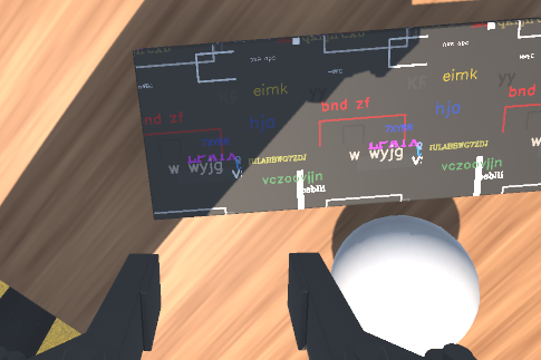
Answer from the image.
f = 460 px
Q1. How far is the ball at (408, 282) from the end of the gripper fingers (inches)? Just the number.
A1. 5.1

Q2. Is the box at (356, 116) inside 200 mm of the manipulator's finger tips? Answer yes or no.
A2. Yes.

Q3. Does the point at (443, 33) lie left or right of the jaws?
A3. right

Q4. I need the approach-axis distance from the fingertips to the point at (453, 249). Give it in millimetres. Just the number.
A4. 97

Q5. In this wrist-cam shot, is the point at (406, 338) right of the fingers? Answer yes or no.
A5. Yes.

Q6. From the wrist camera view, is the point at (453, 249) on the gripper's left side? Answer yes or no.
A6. No.

